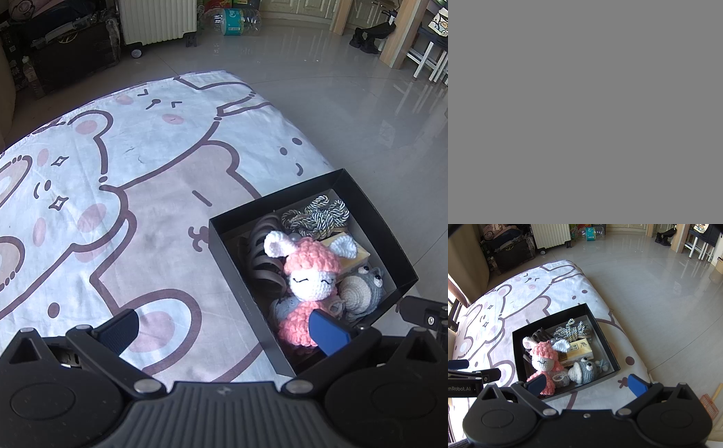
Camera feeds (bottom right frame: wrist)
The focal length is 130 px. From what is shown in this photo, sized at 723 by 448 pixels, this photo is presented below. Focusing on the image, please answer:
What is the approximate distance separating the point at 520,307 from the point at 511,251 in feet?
2.908

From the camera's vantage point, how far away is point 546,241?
0.860 metres

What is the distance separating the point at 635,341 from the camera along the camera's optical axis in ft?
1.635

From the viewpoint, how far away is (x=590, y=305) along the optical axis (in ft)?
1.235

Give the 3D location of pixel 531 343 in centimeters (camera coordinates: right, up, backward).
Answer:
(-11.3, 0.0, -24.0)

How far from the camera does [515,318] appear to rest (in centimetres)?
37.3

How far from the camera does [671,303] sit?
58.8cm

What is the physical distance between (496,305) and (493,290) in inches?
5.89

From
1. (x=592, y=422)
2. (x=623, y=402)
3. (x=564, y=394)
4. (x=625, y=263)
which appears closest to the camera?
(x=592, y=422)

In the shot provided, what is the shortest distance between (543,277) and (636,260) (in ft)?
2.529

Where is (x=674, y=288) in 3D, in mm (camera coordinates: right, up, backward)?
(575, 367, -652)

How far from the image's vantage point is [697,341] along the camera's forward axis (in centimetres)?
47.2

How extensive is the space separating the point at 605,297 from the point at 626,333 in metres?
0.229

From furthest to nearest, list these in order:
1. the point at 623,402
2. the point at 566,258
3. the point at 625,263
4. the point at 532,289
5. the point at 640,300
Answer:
the point at 566,258
the point at 625,263
the point at 640,300
the point at 532,289
the point at 623,402

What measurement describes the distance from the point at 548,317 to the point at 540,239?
3.602ft

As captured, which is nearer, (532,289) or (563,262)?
(532,289)

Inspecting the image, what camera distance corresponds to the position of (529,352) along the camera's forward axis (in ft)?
0.797

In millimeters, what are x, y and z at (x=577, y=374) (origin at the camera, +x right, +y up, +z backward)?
(-20, -59, -238)

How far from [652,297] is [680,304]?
0.195 metres

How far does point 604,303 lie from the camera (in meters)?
0.399

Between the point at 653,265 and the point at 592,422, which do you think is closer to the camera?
the point at 592,422

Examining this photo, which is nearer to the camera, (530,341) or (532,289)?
(530,341)

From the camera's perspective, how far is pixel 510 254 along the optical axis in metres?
0.771
